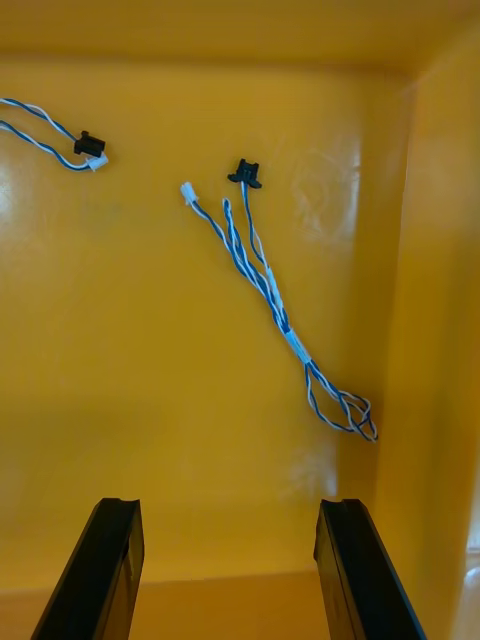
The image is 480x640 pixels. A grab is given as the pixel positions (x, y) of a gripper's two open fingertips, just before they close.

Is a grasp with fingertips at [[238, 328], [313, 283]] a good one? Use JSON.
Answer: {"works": true}

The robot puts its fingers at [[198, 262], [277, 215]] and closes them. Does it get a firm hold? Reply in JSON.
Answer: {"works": false, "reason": "slips"}

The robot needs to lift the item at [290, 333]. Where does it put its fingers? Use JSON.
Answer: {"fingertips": [[257, 337], [309, 307]]}

